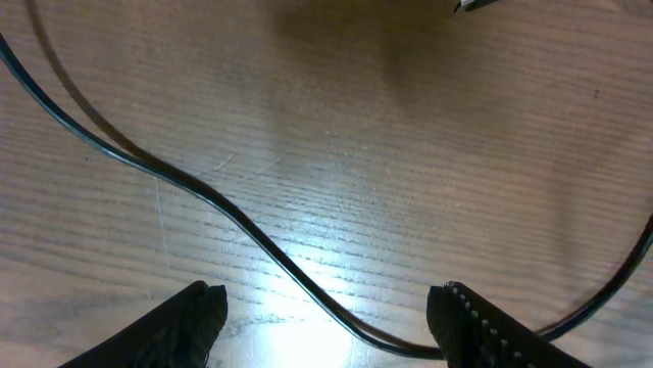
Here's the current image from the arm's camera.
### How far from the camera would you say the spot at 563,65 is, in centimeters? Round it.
Somewhere near 16cm.

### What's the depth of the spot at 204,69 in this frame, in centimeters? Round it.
Close to 15cm.

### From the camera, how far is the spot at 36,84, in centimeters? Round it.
The spot at 36,84 sits about 15cm away.

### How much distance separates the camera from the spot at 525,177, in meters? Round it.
I'd estimate 0.17m.

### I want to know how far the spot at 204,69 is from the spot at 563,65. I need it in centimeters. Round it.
About 17cm.

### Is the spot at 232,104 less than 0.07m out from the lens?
No.

